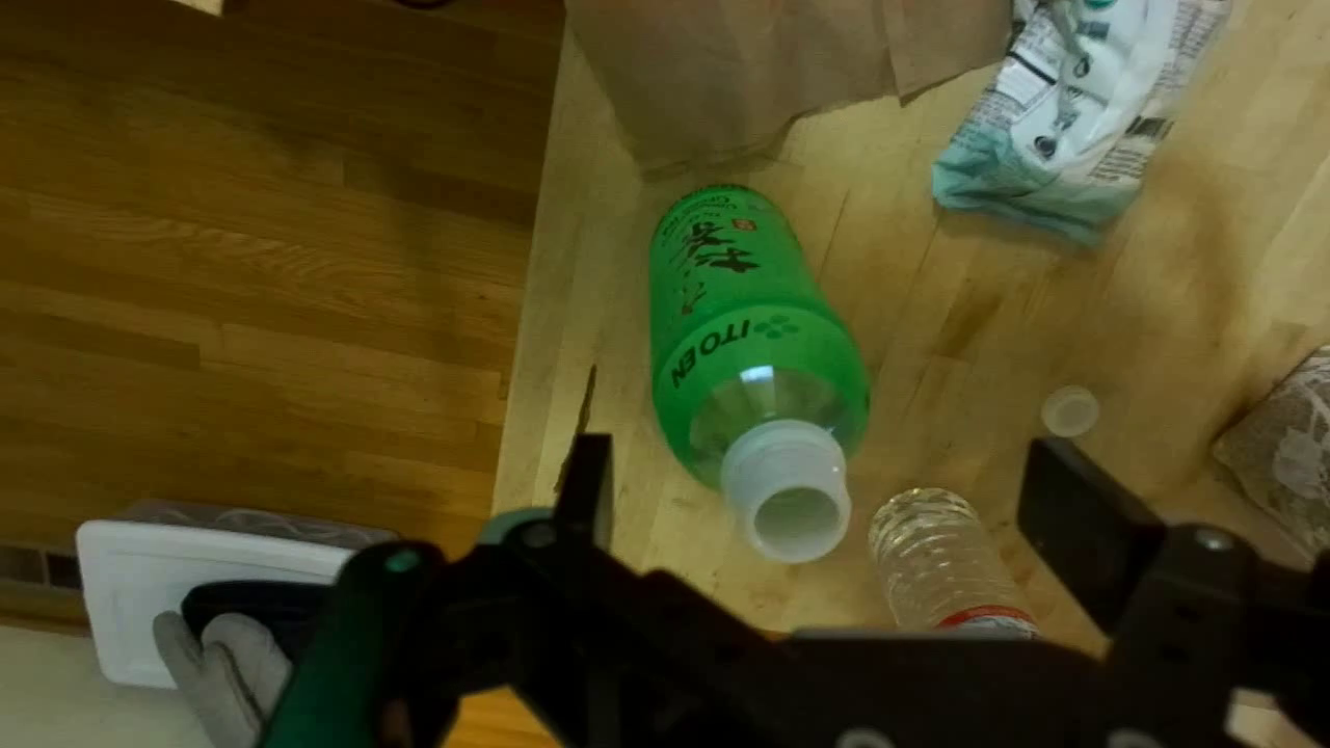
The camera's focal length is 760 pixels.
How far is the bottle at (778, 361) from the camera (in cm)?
21.6
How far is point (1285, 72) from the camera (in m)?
0.327
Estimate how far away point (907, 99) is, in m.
0.328
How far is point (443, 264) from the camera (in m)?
1.309
